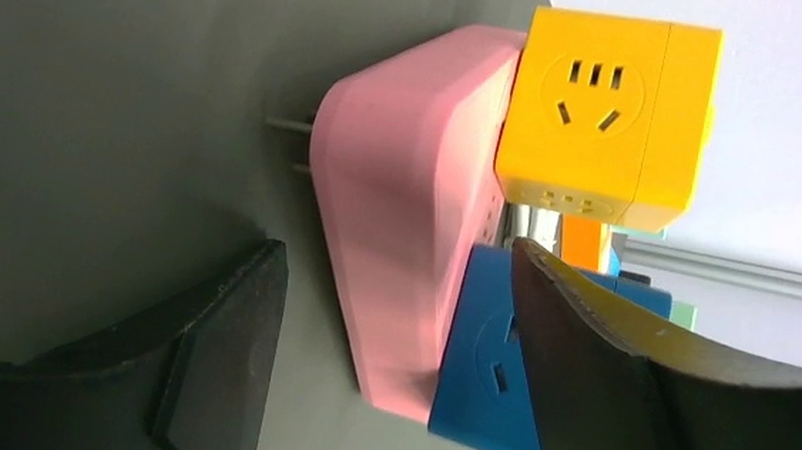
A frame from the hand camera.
(1) To tow the pink plastic plug located at (x=405, y=135) over to the yellow cube located at (x=610, y=114), which way should the robot drag it, right or left?
Solution: right
(2) A point further along the ray from the yellow cube located at (x=610, y=114) past the pink plastic plug located at (x=405, y=135) lies on which side of the pink plastic plug located at (x=405, y=135), left or right?
Solution: left
